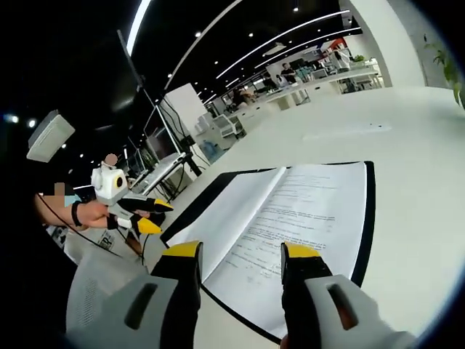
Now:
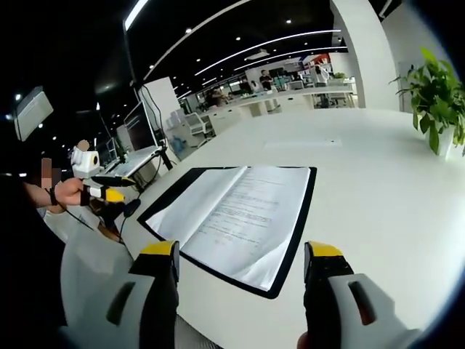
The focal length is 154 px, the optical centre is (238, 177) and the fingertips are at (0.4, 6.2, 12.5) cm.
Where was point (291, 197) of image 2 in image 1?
[350, 203]
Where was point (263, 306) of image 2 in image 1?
out of view
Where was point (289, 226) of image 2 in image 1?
[353, 246]
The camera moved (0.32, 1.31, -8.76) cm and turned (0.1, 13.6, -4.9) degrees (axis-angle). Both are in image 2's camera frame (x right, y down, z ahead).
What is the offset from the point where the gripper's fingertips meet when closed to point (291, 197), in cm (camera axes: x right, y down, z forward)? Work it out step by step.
Same point in image 1: (350, 203)
Lens distortion: too large to triangulate
Depth by eye: about 29.5 cm
Right of the camera: about 10.7 cm
Down from the camera: about 3.9 cm
Offset = (right, down, depth) - fingertips = (10.7, 3.9, 29.5) - (0.4, 6.2, 12.5) = (10.3, -2.3, 17.0) cm
Between the fingers? no
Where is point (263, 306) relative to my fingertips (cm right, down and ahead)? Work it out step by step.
Same point in image 1: out of view, so can't triangulate
Depth by eye: about 14.6 cm
Right of the camera: about 3.2 cm
Down from the camera: about 16.7 cm
Offset = (right, down, depth) - fingertips = (3.2, 16.7, 14.6) - (0.4, 6.2, 12.5) = (2.8, 10.5, 2.1) cm
Between the fingers? no
